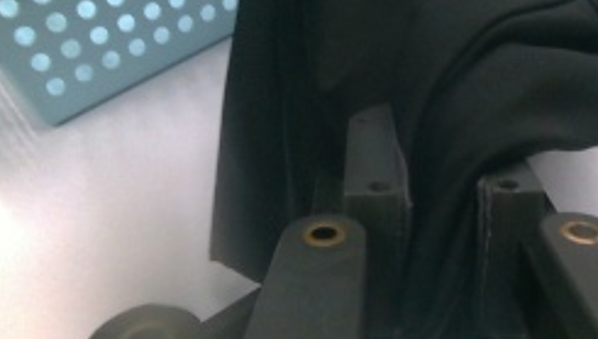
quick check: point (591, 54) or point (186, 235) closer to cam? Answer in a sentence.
Point (591, 54) is closest.
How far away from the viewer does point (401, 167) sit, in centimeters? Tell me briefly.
About 8.5 cm from the camera.
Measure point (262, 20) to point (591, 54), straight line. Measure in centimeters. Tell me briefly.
About 9.5 cm.
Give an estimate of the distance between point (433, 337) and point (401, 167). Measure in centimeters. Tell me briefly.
3.1 cm or so.
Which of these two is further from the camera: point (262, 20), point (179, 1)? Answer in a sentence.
My answer is point (179, 1).
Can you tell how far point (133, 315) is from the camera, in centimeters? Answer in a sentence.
That's 6.6 cm.
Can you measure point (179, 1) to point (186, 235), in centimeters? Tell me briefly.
Around 13.6 cm.
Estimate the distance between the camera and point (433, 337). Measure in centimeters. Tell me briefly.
About 9.2 cm.
